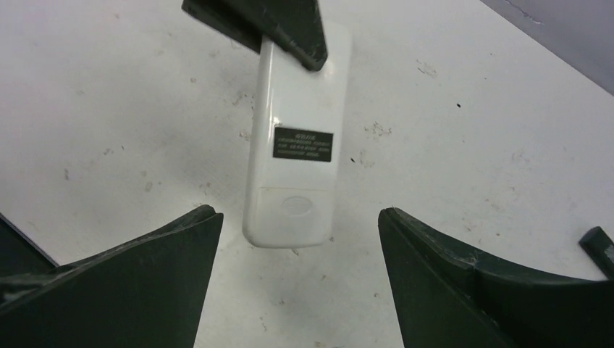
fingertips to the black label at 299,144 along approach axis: 0.042 meters.
